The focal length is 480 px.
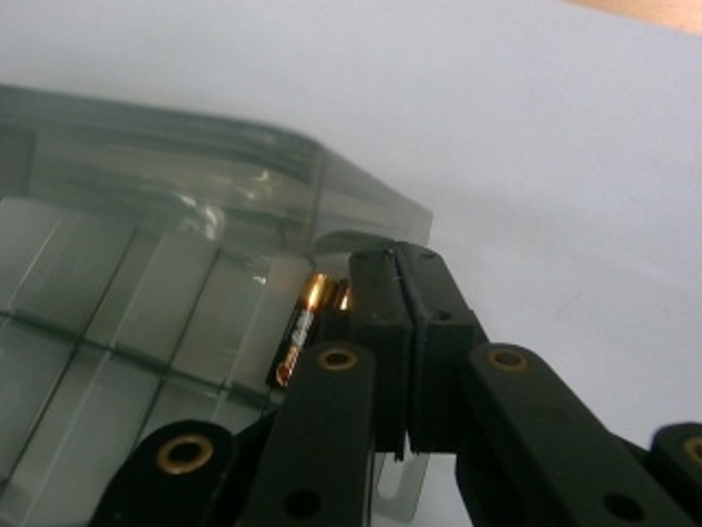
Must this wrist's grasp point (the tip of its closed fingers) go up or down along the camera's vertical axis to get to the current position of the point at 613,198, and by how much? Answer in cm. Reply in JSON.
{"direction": "up", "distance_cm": 3.5}

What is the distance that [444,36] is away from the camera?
262 mm

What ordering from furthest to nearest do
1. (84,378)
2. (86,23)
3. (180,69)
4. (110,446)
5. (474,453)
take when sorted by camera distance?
1. (86,23)
2. (180,69)
3. (84,378)
4. (110,446)
5. (474,453)

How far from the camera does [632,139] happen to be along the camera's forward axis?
0.723 ft

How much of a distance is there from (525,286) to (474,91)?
0.11m

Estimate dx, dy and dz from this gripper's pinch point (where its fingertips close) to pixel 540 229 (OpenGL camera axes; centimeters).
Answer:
(7.5, 2.1, -9.8)

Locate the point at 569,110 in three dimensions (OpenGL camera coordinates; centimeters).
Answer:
(10.6, 7.4, -23.1)

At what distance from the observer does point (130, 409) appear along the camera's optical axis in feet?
0.64

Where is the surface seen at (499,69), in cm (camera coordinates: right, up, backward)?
(7.7, 10.1, -24.7)

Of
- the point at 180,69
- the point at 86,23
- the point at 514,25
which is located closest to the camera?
the point at 514,25

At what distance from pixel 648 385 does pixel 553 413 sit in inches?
5.91

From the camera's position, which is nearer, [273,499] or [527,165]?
[273,499]

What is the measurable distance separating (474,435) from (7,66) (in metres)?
0.38

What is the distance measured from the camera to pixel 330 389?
0.215 ft

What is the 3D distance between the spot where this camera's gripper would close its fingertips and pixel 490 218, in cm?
12.0

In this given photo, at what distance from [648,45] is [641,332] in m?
0.15

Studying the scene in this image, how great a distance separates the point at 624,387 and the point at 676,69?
16.1cm

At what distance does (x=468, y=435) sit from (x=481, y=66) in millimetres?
224

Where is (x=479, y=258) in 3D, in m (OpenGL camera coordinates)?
(0.056, 0.002, -0.209)

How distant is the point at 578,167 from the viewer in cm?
21.9

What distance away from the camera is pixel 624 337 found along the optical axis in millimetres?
187

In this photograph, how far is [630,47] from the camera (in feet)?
0.79

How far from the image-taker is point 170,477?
52 mm

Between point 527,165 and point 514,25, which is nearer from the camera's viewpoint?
point 527,165

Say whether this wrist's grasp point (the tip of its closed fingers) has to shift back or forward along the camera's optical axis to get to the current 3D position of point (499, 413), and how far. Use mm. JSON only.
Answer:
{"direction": "back", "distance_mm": 52}

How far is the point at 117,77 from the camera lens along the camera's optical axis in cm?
29.1

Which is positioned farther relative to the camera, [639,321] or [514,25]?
[514,25]
